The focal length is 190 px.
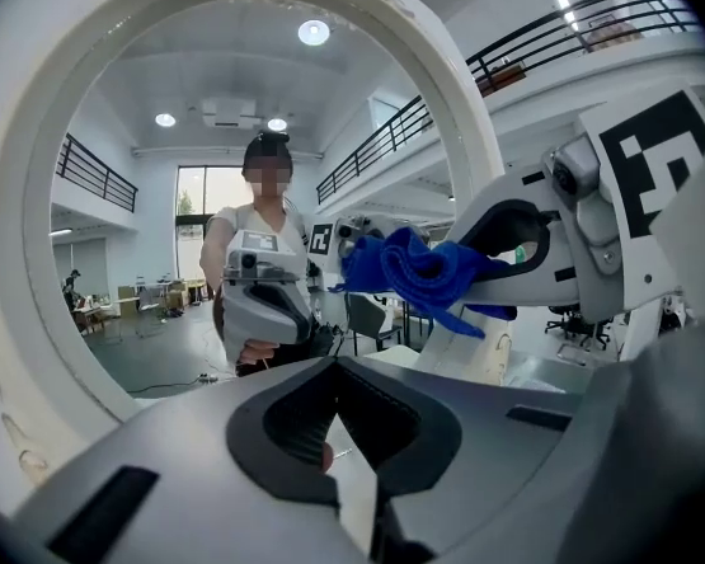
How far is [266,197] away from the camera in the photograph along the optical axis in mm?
592

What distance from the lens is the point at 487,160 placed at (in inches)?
7.83

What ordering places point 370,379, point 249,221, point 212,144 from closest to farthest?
point 370,379 → point 249,221 → point 212,144

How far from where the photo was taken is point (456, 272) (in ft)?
0.39

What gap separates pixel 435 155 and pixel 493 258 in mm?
3091

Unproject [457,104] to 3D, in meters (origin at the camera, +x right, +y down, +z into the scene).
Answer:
(0.153, -0.238, 0.186)

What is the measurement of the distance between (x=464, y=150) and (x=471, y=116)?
5.1 cm

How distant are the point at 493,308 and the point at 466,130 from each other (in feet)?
0.78

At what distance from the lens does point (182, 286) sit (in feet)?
13.96

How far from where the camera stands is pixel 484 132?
0.20 metres

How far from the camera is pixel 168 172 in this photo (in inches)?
152.29

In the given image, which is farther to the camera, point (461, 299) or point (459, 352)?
point (459, 352)

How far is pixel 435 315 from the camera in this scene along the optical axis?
0.12m

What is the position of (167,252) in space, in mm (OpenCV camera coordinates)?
(-5446, -767, 4151)

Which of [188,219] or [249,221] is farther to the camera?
[188,219]

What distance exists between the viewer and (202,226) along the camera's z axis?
491.4 centimetres

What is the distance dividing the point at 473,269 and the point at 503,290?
2.5 cm

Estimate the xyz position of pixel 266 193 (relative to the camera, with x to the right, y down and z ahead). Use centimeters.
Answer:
(-29.8, -30.6, 58.3)

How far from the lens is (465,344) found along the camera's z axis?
0.21 metres

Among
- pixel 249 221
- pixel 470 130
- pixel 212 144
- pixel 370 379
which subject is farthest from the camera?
pixel 212 144

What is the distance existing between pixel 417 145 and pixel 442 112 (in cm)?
307.6

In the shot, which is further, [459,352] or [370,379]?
[459,352]

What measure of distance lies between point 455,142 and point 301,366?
316mm
